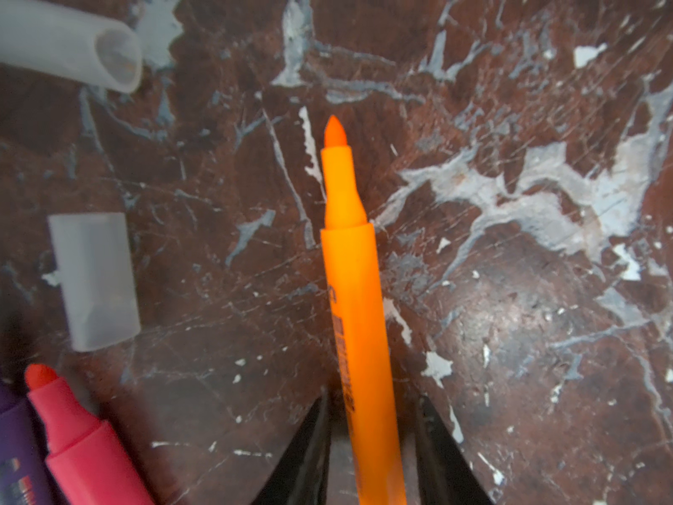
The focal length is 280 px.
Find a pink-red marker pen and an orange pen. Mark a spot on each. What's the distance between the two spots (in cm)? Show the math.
Pink-red marker pen: at (88, 461), depth: about 9.2 cm
Orange pen: at (346, 235), depth: about 7.4 cm
Offset in the image plane: about 10.9 cm
Depth offset = 9.2 - 7.4 = 1.8 cm
Distance = sqrt(offset in the image plane^2 + depth offset^2) = sqrt(10.9^2 + 1.8^2) = 11.0 cm
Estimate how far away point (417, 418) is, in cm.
8.6
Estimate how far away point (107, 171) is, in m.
0.085
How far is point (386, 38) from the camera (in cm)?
7.7
